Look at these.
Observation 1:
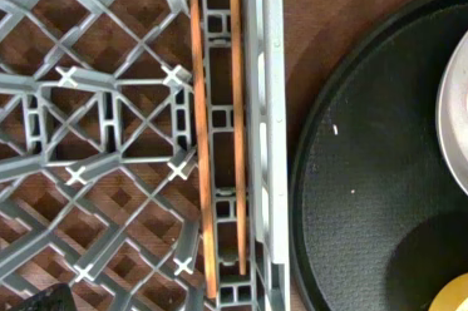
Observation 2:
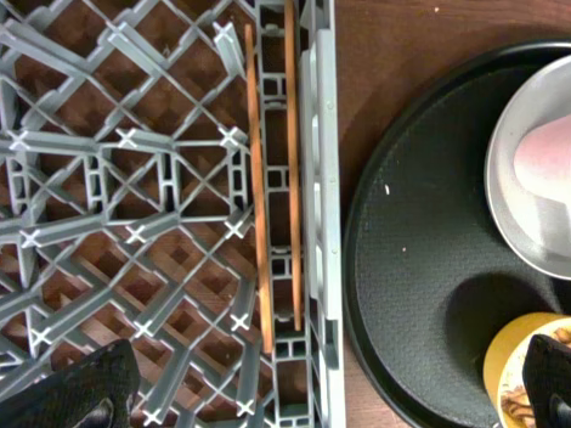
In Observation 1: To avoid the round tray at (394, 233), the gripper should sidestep left.
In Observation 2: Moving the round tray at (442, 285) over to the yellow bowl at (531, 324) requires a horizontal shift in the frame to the right.
